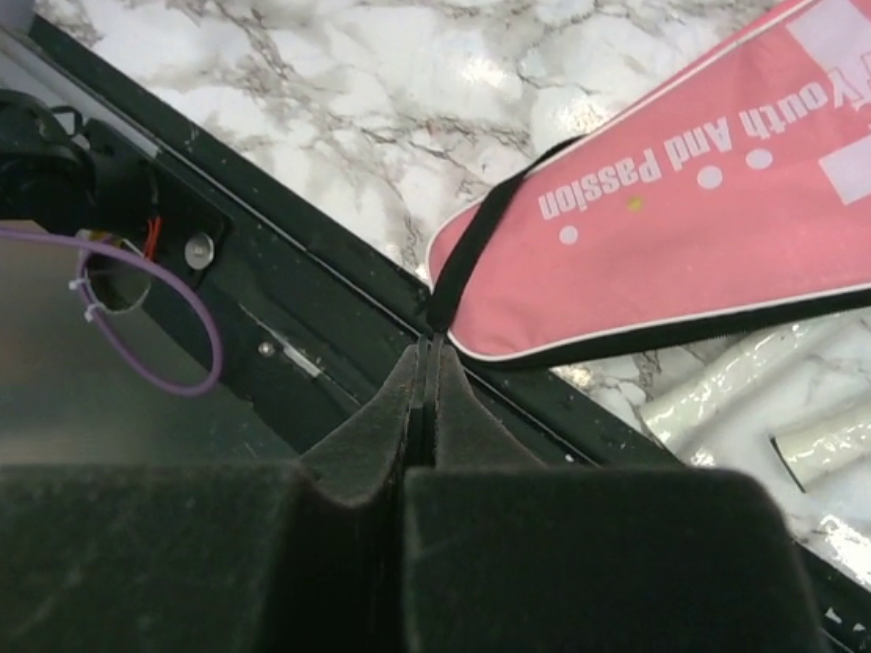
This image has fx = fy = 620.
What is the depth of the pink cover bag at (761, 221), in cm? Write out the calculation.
Actual size ≈ 14.4 cm
Edge pixels: (671, 81), (820, 312)
Size in pixels = √((820 - 671)² + (312 - 81)²) = 275 px
Depth = focal length · actual size / size in pixels = 620 · 14.4 / 275 = 32.5 cm
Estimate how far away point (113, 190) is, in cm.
47.2
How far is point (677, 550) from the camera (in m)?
0.031
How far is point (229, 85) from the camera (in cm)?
49.5
